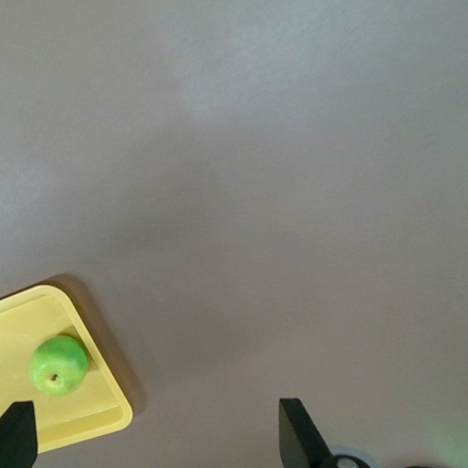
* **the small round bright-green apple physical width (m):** 0.077
